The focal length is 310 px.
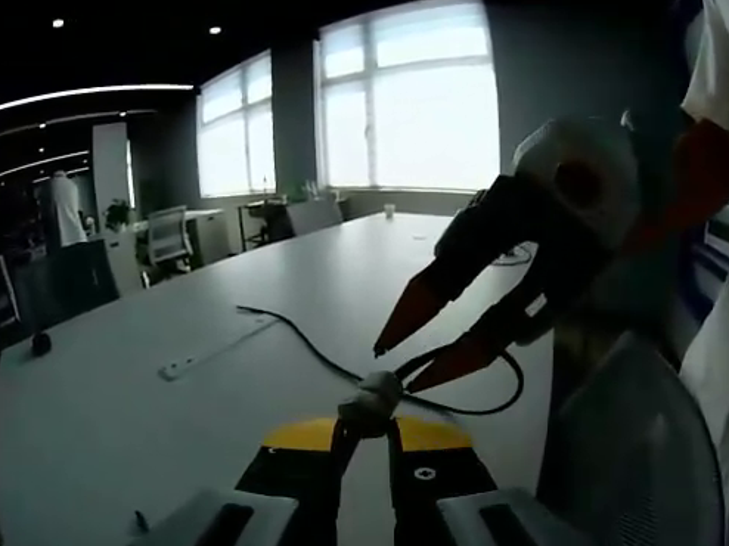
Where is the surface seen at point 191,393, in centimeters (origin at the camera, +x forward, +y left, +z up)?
(42.9, 28.5, -19.7)

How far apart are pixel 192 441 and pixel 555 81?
271.1cm

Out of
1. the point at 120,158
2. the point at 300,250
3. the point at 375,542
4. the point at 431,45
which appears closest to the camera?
the point at 375,542

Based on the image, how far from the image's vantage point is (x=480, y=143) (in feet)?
7.394

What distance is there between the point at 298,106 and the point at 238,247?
6.212ft

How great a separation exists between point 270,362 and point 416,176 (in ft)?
7.951

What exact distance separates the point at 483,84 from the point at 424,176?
3.197ft

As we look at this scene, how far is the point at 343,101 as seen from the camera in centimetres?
279.5

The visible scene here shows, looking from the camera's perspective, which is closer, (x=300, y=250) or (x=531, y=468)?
(x=531, y=468)

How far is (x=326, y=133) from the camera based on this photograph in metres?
3.004

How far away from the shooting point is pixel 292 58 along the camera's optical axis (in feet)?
9.386

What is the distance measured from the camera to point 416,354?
1.763 ft

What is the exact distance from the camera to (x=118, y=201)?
282.4cm

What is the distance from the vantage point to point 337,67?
2.711 meters

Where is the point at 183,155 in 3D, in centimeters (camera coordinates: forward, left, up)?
(442.0, 308.1, 201.4)

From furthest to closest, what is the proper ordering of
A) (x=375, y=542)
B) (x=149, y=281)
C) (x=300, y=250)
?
(x=149, y=281)
(x=300, y=250)
(x=375, y=542)

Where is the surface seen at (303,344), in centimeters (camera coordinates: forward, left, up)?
(58.7, 11.9, -13.9)

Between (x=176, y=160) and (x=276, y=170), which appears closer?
(x=276, y=170)

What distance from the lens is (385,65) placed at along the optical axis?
246.0cm

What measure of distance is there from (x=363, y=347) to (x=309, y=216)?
1359 millimetres

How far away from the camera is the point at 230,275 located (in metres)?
1.023

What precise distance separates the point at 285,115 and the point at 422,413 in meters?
3.492

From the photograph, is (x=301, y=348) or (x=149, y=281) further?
(x=149, y=281)
